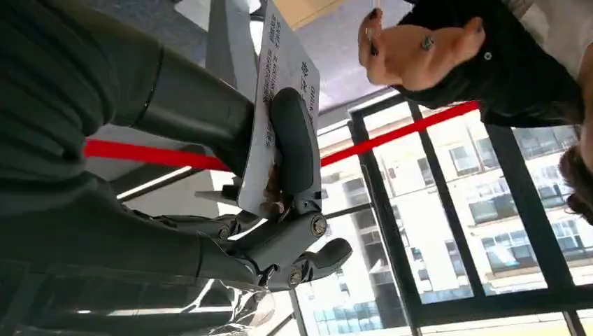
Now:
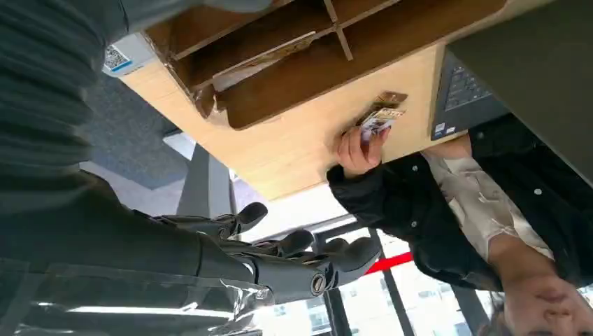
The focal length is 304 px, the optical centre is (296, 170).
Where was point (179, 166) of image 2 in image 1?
[199, 42]
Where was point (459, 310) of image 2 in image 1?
[502, 176]
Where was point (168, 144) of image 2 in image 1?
[182, 14]
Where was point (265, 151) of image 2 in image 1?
out of view
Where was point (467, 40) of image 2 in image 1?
out of view
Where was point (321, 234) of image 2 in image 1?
[358, 112]
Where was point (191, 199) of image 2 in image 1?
[216, 70]
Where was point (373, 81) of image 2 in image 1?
out of view
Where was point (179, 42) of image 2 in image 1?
out of view
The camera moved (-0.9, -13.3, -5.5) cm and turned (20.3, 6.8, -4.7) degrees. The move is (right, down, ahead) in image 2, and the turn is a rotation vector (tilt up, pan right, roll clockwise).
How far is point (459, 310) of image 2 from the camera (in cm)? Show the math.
Same point in image 1: (502, 176)
Lens distortion: small
Corrected for the turn = (502, 176) rotated by (-20.3, -6.8, 4.7) degrees = (461, 301)
Shift in y = 301 − 310 = -9 px, too small to triangulate
Depth by eye ≈ 296.6 cm
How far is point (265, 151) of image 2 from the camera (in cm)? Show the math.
Same point in image 1: out of view, so can't triangulate
Depth by eye ≈ 52.0 cm
